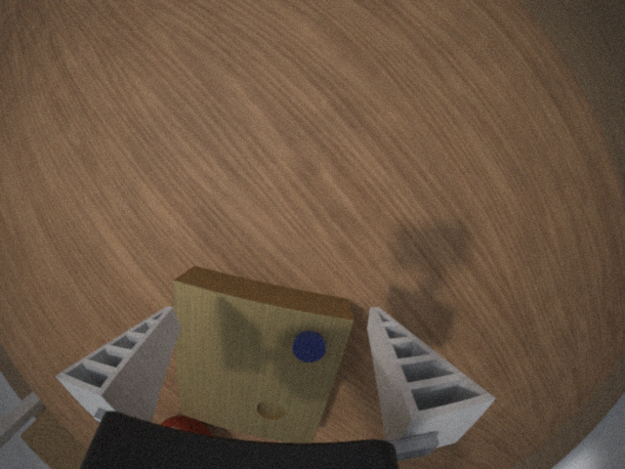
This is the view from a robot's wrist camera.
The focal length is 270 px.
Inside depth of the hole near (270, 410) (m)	0.006
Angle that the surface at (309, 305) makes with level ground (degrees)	90
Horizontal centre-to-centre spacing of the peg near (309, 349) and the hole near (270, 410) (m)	0.083
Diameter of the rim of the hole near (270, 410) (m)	0.025
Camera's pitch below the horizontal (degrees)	80
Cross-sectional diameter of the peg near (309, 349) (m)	0.023
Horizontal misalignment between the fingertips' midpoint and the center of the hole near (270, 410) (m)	0.117
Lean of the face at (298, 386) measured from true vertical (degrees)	90
